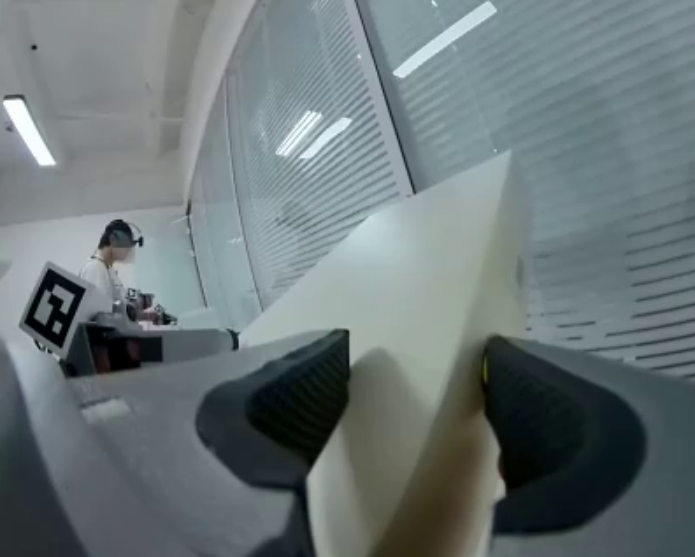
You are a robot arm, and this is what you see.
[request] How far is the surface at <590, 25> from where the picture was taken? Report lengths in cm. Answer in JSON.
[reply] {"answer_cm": 15.0}
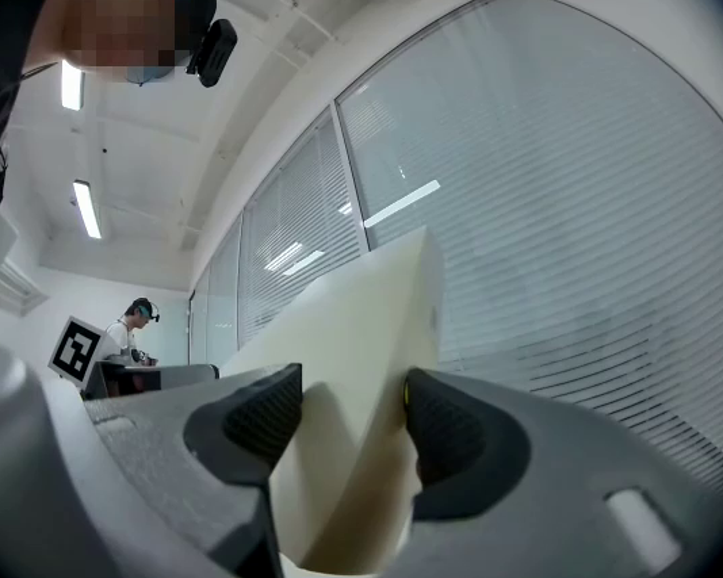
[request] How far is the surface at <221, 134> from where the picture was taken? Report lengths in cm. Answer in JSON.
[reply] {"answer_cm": 170.7}
